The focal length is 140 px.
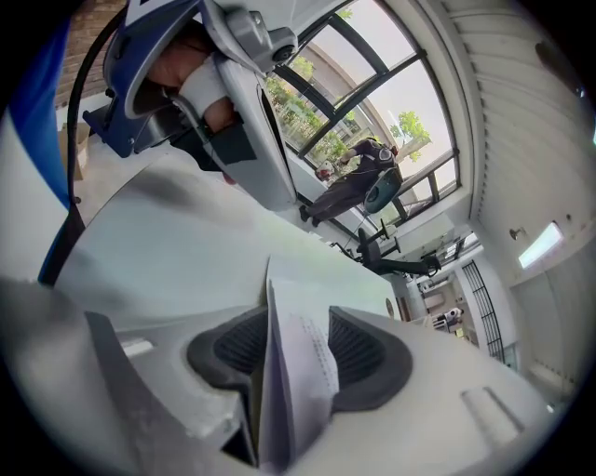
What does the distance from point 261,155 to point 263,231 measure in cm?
10.3

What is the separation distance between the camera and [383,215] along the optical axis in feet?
8.795

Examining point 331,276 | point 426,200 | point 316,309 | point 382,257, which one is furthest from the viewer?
point 426,200

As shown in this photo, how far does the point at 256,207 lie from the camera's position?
176 millimetres

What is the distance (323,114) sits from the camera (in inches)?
53.76

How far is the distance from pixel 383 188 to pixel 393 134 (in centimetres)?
119.6

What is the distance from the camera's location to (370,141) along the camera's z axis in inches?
43.61

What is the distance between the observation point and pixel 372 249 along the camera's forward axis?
1554 mm

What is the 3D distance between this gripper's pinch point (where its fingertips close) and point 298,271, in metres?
0.065

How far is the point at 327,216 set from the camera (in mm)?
1775

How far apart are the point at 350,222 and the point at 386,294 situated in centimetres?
229.7

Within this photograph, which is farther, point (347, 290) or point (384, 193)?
point (384, 193)

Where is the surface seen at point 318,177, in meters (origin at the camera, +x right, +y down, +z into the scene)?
(0.259, -0.849, 1.843)

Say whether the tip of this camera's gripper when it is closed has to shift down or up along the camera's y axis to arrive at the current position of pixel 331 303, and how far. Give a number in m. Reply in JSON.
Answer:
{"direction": "down", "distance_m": 0.036}

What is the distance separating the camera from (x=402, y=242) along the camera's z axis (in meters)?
2.613

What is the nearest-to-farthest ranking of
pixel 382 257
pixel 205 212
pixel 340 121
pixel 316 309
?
pixel 205 212, pixel 316 309, pixel 340 121, pixel 382 257

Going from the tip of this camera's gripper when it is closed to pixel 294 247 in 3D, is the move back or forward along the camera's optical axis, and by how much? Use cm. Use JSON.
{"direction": "forward", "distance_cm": 8.0}

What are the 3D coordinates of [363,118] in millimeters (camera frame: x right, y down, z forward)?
(824, -1539, 1381)

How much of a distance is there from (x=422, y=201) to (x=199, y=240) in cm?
352.5

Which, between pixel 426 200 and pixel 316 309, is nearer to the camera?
pixel 316 309

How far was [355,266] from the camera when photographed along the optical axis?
0.279 meters

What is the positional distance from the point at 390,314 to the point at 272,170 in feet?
1.323

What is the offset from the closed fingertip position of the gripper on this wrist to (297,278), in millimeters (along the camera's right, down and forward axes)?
(5, -5, 58)

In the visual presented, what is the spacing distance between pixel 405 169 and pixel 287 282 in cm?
280.1

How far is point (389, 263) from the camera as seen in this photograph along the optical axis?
1.291 meters

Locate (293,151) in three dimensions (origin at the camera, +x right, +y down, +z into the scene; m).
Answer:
(-0.073, -1.167, 1.699)

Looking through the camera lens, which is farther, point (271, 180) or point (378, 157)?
point (378, 157)
